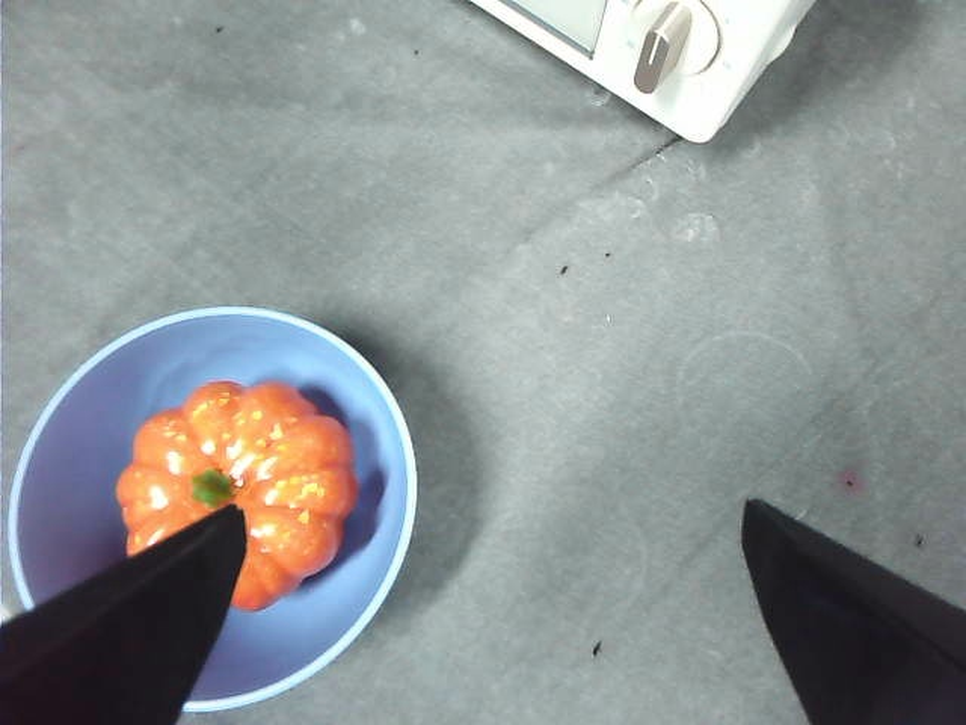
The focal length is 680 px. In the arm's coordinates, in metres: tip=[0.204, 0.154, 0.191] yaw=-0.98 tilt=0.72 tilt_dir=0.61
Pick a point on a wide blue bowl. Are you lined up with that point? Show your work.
Wide blue bowl: at (65, 529)
Going straight down, the gripper lands at: (497, 570)
Gap right in the picture ≈ -0.153 m
Gap up in the picture ≈ 0.010 m
Picture right, in the arm's axes = (cos(yaw), sin(yaw)) = (cos(-0.98), sin(-0.98)) = (0.557, -0.830)
Picture up, in the arm's axes = (-sin(yaw), cos(yaw)) = (0.830, 0.557)
Move = gap right × picture right + gap up × picture up = -0.153 × (0.557, -0.830) + 0.010 × (0.830, 0.557) = (-0.077, 0.133) m
Goal = tip + move = (0.204, 0.154) + (-0.077, 0.133) = (0.127, 0.287) m
Length of the move = √((-0.077)² + 0.133²) = 0.154 m
Lined up (within 0.02 m)? 0.154 ≥ 0.02, so no
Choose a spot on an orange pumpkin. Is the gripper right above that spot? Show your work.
Orange pumpkin: at (257, 449)
Going straight down, the gripper lands at: (497, 570)
Gap right in the picture ≈ -0.084 m
Gap up in the picture ≈ 0.037 m
Picture right, in the arm's axes = (cos(yaw), sin(yaw)) = (cos(-0.98), sin(-0.98)) = (0.557, -0.830)
Picture up, in the arm's axes = (-sin(yaw), cos(yaw)) = (0.830, 0.557)
Move = gap right × picture right + gap up × picture up = -0.084 × (0.557, -0.830) + 0.037 × (0.830, 0.557) = (-0.016, 0.090) m
Goal = tip + move = (0.204, 0.154) + (-0.016, 0.090) = (0.188, 0.244) m
Length of the move = √((-0.016)² + 0.090²) = 0.091 m
Lined up (within 0.02 m)? 0.091 ≥ 0.02, so no
